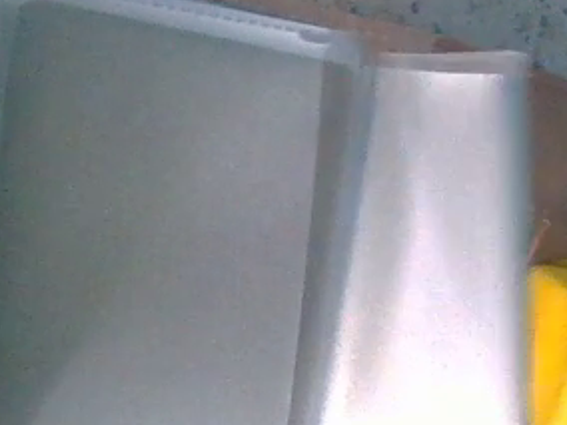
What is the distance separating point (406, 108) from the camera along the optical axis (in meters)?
0.126

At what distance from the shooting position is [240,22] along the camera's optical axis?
0.387ft

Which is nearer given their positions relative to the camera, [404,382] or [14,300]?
[14,300]

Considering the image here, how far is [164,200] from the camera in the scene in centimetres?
11.5

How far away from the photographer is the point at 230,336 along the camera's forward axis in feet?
0.413

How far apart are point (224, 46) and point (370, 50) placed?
3.2 centimetres

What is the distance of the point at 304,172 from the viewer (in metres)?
0.128

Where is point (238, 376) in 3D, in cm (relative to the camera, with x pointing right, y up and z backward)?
(-0.7, -2.7, -12.8)

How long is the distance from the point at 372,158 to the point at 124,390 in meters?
0.054

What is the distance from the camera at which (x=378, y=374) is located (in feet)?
0.430

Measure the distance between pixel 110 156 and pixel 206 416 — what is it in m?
0.045

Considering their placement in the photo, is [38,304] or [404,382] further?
[404,382]

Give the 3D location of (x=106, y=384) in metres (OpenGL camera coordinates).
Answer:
(-0.025, -0.025, -0.114)

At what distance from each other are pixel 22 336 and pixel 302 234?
0.155ft

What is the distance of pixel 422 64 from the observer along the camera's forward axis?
0.125 metres

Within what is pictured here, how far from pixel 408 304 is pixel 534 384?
38mm

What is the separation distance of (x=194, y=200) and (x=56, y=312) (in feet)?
0.083

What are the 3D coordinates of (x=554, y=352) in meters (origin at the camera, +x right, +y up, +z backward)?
(0.050, -0.026, -0.142)

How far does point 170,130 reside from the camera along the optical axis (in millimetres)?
113

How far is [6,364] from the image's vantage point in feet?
0.348

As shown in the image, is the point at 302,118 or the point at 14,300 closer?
the point at 14,300
